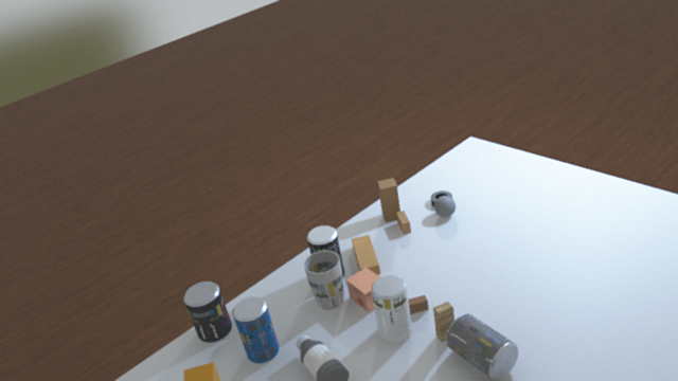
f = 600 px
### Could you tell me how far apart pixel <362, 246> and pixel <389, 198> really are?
5.9 inches

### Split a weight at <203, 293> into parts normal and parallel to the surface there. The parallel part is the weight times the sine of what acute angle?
0 deg

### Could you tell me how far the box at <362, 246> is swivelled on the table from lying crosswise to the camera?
82 deg

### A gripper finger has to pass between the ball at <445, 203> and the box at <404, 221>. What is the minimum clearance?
2.9 inches

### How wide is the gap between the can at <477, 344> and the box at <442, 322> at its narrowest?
0.8 inches

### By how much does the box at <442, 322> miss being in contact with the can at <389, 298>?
1.9 inches

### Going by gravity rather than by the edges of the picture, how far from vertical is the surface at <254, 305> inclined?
90 deg

